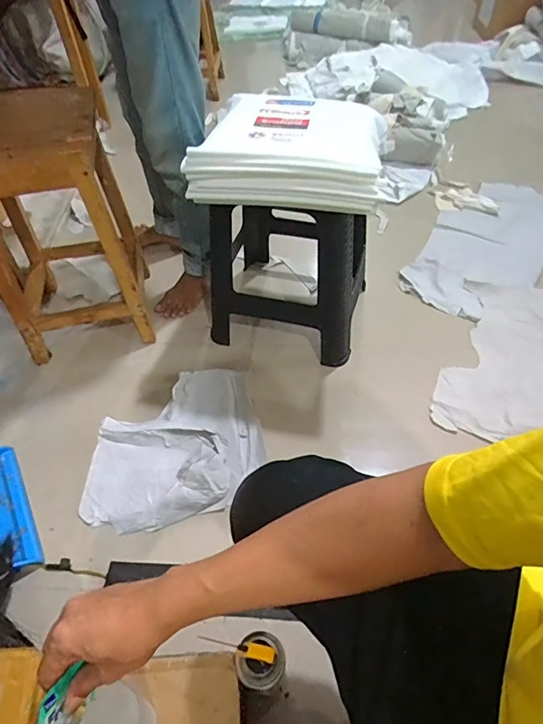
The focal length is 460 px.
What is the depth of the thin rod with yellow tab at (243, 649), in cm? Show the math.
Edge pixels: (199, 636), (276, 657)
Physical span ≈ 9.6 cm
Span in the image = √((276 − 199)² + (657 − 636)²) = 80 px
Depth = focal length × physical span ÷ span in the image = 460 × 9.6 ÷ 80 = 55.2 cm
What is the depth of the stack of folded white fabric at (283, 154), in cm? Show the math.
Edge pixels: (186, 153), (381, 164)
Physical span ≈ 38.8 cm
Span in the image = √((381 − 186)² + (164 − 153)²) = 195 px
Depth = focal length × physical span ÷ span in the image = 460 × 38.8 ÷ 195 = 91.5 cm
